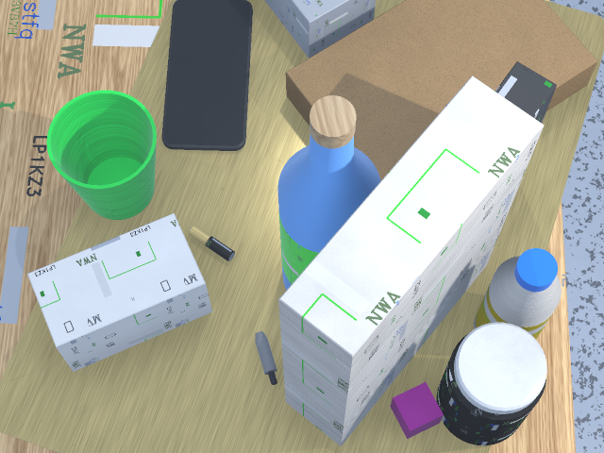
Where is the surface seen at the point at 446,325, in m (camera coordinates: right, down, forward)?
(0.125, 0.085, 1.027)

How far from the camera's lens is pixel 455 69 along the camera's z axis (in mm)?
1067

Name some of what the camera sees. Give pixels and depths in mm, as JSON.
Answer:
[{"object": "battery", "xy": [211, 243], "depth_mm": 1045}, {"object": "bottle", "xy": [522, 293], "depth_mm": 896}]

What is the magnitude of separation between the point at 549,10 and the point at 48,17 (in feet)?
1.55

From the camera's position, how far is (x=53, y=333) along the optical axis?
945 millimetres

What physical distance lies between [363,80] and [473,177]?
30.8 centimetres

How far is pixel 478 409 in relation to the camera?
0.89 metres

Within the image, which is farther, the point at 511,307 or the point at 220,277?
the point at 220,277

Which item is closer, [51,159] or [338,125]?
[338,125]

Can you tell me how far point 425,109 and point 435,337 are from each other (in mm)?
200

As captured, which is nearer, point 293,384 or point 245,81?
point 293,384

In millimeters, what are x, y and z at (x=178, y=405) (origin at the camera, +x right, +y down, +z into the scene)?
(-104, 150, 1001)

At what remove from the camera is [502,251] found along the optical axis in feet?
3.45

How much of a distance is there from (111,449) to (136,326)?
0.11m

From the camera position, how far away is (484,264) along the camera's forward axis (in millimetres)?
1028

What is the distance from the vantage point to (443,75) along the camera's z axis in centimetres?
106.5

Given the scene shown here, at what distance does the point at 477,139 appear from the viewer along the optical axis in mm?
788

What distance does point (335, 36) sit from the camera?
111.8 cm
